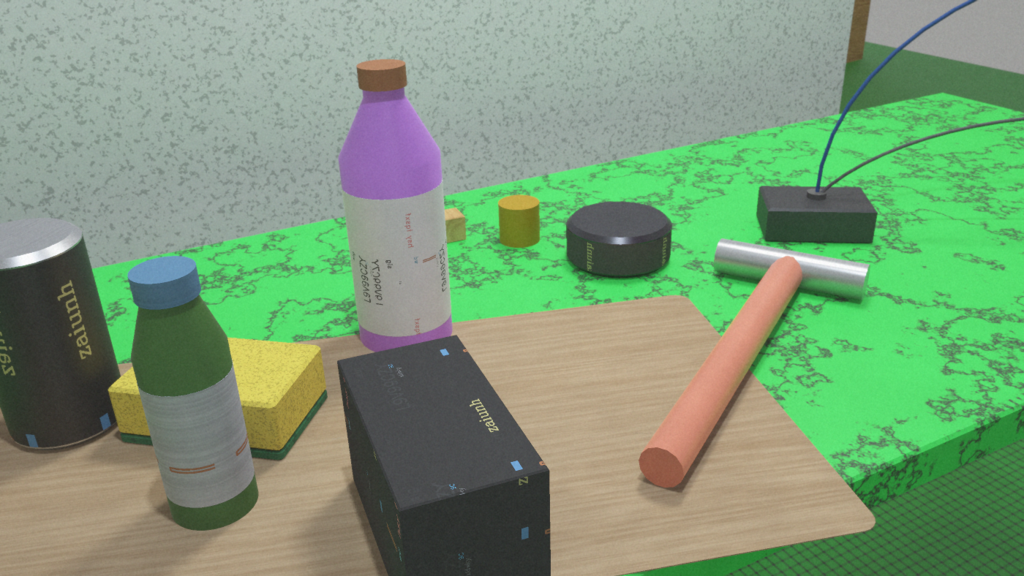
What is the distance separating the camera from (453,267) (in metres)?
0.72

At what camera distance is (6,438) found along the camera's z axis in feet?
1.72

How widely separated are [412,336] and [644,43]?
0.68 m

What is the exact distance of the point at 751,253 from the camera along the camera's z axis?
2.204 feet

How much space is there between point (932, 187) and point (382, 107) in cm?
57.6

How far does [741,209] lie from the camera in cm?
81.6

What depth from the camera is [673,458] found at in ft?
1.49

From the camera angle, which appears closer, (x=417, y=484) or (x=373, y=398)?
(x=417, y=484)

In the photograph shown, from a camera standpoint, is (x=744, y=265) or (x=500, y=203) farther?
(x=500, y=203)

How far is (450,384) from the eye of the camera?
0.42 m

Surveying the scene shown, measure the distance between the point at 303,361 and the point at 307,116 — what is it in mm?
503

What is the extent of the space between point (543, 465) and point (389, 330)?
24.7 centimetres

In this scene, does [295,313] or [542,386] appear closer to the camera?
[542,386]

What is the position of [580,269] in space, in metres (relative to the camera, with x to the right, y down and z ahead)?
(0.055, -0.015, 0.709)

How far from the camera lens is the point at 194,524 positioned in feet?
1.47

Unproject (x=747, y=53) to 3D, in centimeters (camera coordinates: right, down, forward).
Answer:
(32.3, -32.1, 120.9)

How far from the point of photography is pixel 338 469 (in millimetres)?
490
